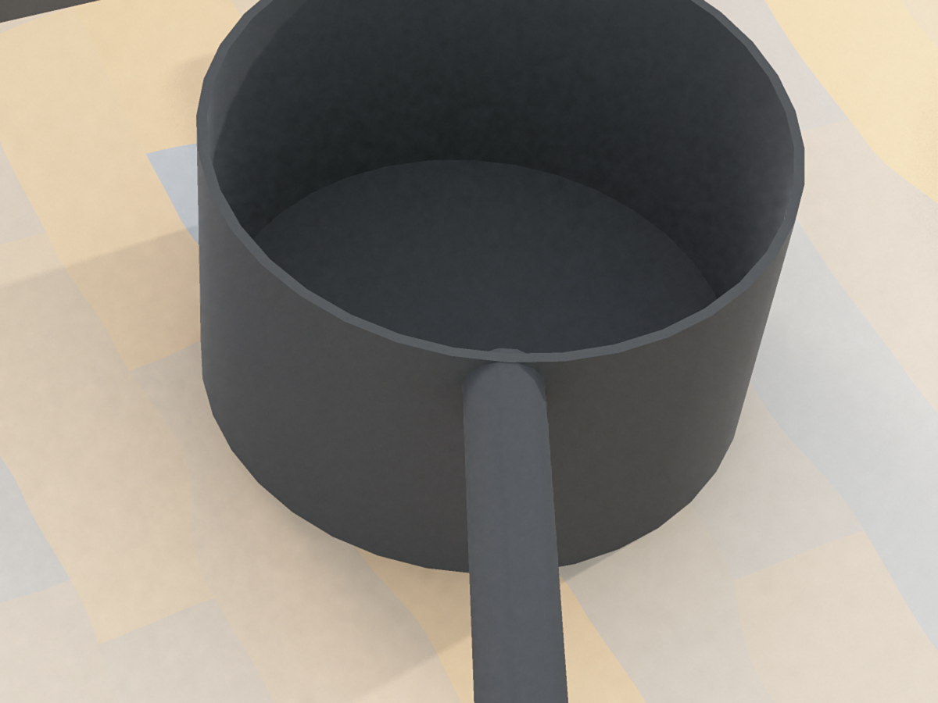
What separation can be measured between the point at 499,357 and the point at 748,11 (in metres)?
0.28

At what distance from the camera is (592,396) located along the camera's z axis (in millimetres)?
768

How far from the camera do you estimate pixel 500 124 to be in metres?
0.92

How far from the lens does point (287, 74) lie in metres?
0.86

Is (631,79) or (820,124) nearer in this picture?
(631,79)

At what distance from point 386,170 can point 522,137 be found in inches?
1.75

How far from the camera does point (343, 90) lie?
888mm

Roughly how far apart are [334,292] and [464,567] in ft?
0.36

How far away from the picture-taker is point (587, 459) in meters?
0.79

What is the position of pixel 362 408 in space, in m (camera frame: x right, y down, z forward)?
(-0.029, 0.015, 0.779)

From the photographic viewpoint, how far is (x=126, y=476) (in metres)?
0.84

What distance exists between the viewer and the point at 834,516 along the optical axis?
2.784 feet

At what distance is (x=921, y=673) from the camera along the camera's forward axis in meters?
0.81

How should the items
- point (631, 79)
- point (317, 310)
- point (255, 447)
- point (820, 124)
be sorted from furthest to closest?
point (820, 124)
point (631, 79)
point (255, 447)
point (317, 310)

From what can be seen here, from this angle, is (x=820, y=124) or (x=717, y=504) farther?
(x=820, y=124)

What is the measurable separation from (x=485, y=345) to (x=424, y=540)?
84mm

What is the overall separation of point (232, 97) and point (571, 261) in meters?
0.13

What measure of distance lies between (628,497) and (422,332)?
0.10m

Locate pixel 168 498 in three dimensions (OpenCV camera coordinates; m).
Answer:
(-0.086, 0.042, 0.832)

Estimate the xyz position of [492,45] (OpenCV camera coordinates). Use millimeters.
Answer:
(7, -94, 892)

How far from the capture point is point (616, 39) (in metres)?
0.88

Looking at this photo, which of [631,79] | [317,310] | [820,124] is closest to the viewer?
[317,310]
